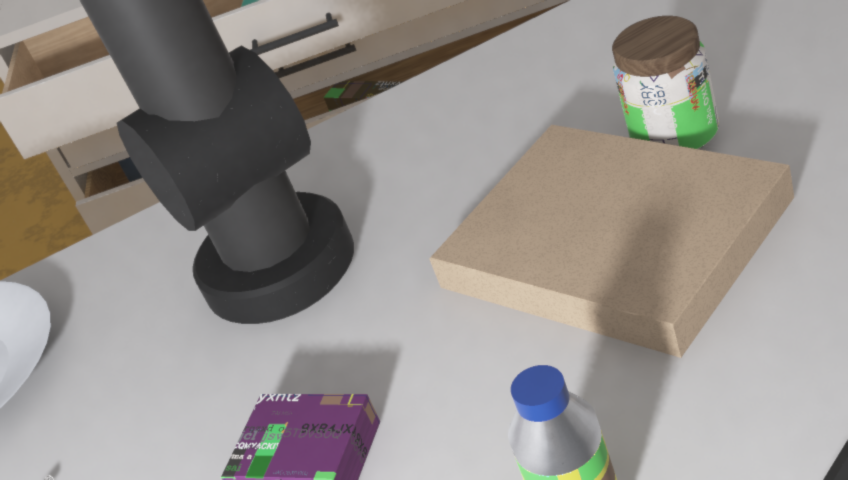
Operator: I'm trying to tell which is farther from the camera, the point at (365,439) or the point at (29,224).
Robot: the point at (29,224)
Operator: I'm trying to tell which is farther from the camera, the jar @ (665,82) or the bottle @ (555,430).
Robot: the jar
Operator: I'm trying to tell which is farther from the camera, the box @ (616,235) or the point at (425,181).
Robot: the point at (425,181)
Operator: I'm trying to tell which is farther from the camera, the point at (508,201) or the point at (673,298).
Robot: the point at (508,201)
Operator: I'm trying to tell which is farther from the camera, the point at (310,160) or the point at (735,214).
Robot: the point at (310,160)
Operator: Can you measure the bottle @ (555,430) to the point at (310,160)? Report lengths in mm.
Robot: 531 mm
